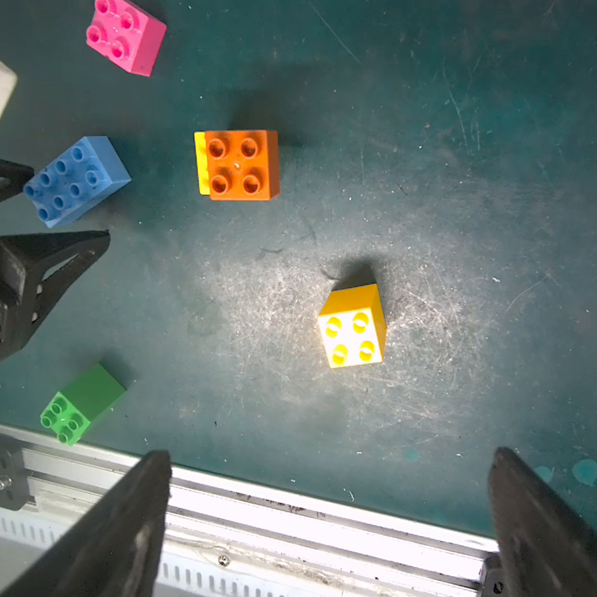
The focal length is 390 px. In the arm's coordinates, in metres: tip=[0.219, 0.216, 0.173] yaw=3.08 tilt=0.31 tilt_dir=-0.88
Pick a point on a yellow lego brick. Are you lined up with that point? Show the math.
Yellow lego brick: pixel (350, 317)
Going straight down, the gripper lands at: (375, 277)
Offset right in the picture: about -0.010 m
Offset up in the picture: about -0.012 m
Picture right, in the arm's axes = (cos(yaw), sin(yaw)) = (cos(3.08), sin(3.08)) = (-0.998, 0.062)
Picture up, in the arm's axes = (-sin(yaw), cos(yaw)) = (-0.062, -0.998)
Move = offset right * picture right + offset up * picture up = -0.010 * (-0.998, 0.062) + (-0.012) * (-0.062, -0.998) = (0.011, 0.011) m
New position = tip + move = (0.219, 0.216) + (0.011, 0.011) = (0.230, 0.227) m
Distance to move = sqrt(0.011^2 + 0.011^2) = 0.016 m
Lined up (within 0.02 m)? 0.016 < 0.02, so yes
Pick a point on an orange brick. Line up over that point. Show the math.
Orange brick: pixel (243, 152)
Going straight down, the gripper lands at: (375, 277)
Offset right in the picture: about -0.061 m
Offset up in the picture: about 0.073 m
Picture right, in the arm's axes = (cos(yaw), sin(yaw)) = (cos(3.08), sin(3.08)) = (-0.998, 0.062)
Picture up, in the arm's axes = (-sin(yaw), cos(yaw)) = (-0.062, -0.998)
Move = offset right * picture right + offset up * picture up = -0.061 * (-0.998, 0.062) + 0.073 * (-0.062, -0.998) = (0.056, -0.077) m
New position = tip + move = (0.219, 0.216) + (0.056, -0.077) = (0.275, 0.139) m
Distance to move = sqrt(0.056^2 + (-0.077)^2) = 0.095 m
Lined up to begin with (within 0.02 m)? 0.095 >= 0.02, so no
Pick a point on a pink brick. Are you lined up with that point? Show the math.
Pink brick: pixel (124, 30)
Going straight down, the gripper lands at: (375, 277)
Offset right in the picture: about -0.148 m
Offset up in the picture: about 0.137 m
Picture right, in the arm's axes = (cos(yaw), sin(yaw)) = (cos(3.08), sin(3.08)) = (-0.998, 0.062)
Picture up, in the arm's axes = (-sin(yaw), cos(yaw)) = (-0.062, -0.998)
Move = offset right * picture right + offset up * picture up = -0.148 * (-0.998, 0.062) + 0.137 * (-0.062, -0.998) = (0.139, -0.146) m
New position = tip + move = (0.219, 0.216) + (0.139, -0.146) = (0.358, 0.070) m
Distance to move = sqrt(0.139^2 + (-0.146)^2) = 0.202 m
Lined up (within 0.02 m)? 0.202 >= 0.02, so no
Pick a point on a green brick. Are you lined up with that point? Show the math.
Green brick: pixel (82, 401)
Going straight down, the gripper lands at: (375, 277)
Offset right in the picture: about -0.212 m
Offset up in the picture: about -0.096 m
Picture right, in the arm's axes = (cos(yaw), sin(yaw)) = (cos(3.08), sin(3.08)) = (-0.998, 0.062)
Picture up, in the arm's axes = (-sin(yaw), cos(yaw)) = (-0.062, -0.998)
Move = offset right * picture right + offset up * picture up = -0.212 * (-0.998, 0.062) + (-0.096) * (-0.062, -0.998) = (0.218, 0.083) m
New position = tip + move = (0.219, 0.216) + (0.218, 0.083) = (0.437, 0.299) m
Distance to move = sqrt(0.218^2 + 0.083^2) = 0.233 m
Lined up (within 0.02 m)? 0.233 >= 0.02, so no
